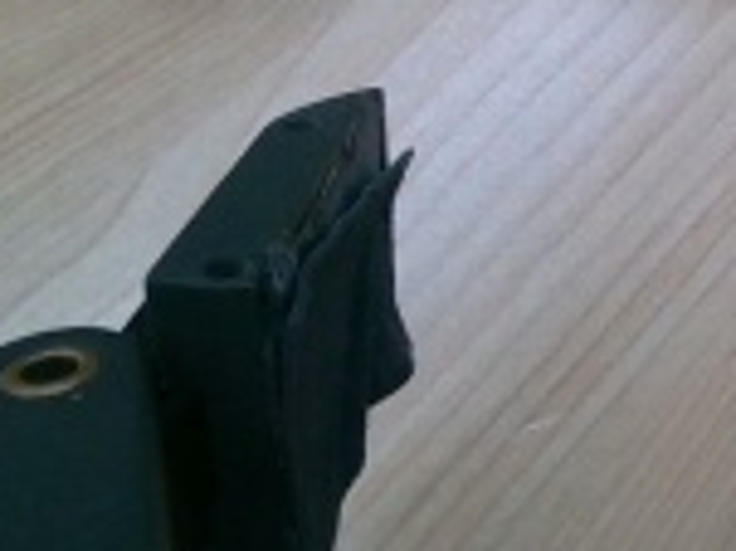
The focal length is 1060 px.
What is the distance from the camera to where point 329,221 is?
0.291 ft

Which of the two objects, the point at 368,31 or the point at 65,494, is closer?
the point at 65,494

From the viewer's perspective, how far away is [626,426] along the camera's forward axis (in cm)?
16.6

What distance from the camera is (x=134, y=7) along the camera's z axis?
0.186 metres

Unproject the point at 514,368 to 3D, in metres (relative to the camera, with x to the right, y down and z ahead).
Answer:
(0.024, 0.015, 0.169)

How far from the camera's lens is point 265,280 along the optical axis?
76 mm

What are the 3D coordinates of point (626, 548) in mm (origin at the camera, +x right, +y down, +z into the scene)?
(39, 41, 161)

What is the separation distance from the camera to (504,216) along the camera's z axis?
175 millimetres

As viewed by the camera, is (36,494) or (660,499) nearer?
(36,494)

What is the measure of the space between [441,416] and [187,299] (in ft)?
0.317

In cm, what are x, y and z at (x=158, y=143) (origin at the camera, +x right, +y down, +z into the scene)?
(-3.3, -2.2, 18.0)

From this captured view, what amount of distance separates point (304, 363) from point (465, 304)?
92 mm

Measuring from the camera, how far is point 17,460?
0.069 metres

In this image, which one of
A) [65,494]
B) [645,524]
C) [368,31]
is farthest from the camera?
[368,31]

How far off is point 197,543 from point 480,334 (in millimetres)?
93

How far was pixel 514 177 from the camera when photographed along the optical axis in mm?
177

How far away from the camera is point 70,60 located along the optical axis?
7.24 inches

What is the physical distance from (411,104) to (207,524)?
0.111 metres

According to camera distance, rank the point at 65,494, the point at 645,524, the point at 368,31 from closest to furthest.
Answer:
the point at 65,494
the point at 645,524
the point at 368,31

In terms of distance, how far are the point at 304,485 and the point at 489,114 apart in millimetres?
109

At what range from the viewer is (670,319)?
0.557 feet

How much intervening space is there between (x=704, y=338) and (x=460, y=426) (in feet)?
0.138
